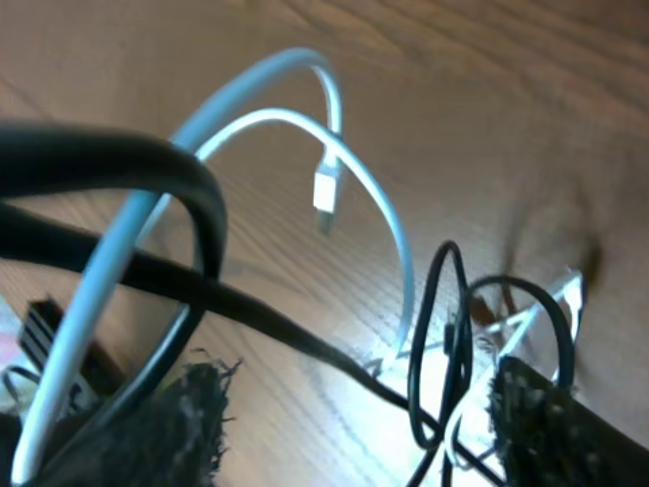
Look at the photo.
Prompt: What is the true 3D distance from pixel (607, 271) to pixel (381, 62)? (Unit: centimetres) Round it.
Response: approx. 19 centimetres

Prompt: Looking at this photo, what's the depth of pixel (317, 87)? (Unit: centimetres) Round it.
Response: approx. 33 centimetres

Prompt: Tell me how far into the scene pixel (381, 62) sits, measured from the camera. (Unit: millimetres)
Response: approx. 301 millimetres

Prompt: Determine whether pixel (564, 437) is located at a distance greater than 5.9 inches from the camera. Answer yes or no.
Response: no

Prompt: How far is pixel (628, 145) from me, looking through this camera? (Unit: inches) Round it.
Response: approx. 9 inches

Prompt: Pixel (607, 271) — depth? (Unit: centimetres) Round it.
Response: approx. 23 centimetres

